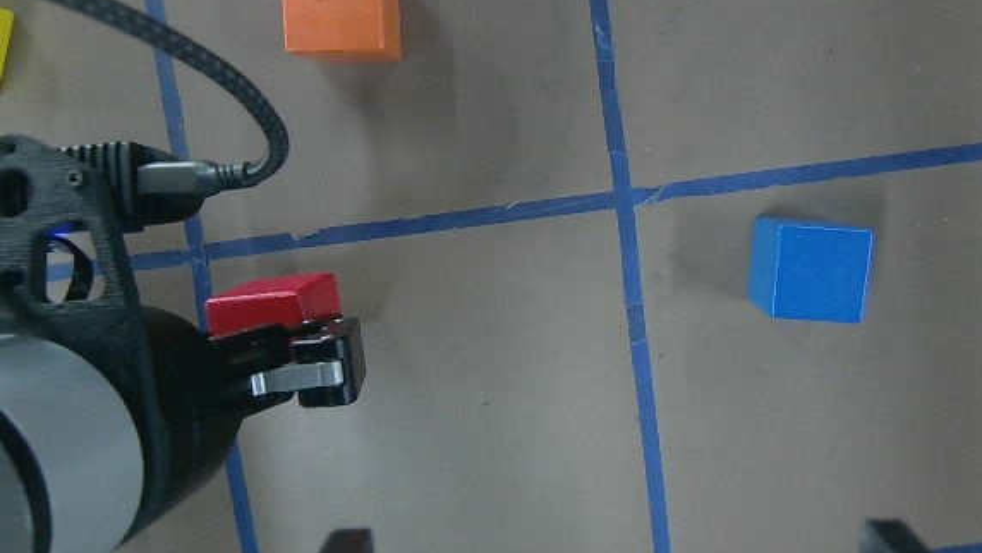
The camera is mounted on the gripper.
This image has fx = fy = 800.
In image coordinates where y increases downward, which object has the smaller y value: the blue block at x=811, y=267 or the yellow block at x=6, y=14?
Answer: the yellow block
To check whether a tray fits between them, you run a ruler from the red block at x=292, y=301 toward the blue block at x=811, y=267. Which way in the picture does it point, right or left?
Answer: right
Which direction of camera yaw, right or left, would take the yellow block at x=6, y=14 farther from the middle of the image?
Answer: right
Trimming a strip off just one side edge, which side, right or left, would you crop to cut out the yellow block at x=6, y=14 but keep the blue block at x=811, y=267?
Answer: left
